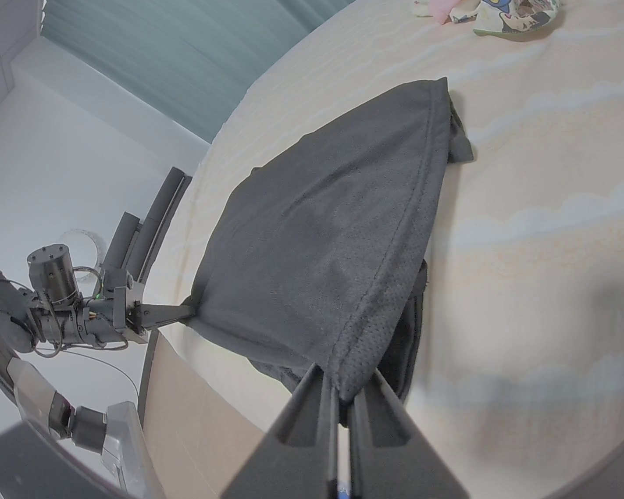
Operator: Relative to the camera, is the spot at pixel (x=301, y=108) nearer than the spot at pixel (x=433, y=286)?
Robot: No
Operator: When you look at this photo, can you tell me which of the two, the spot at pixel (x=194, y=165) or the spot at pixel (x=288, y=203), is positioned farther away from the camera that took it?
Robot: The spot at pixel (x=194, y=165)
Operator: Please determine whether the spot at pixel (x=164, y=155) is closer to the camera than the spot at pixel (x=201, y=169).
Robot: No
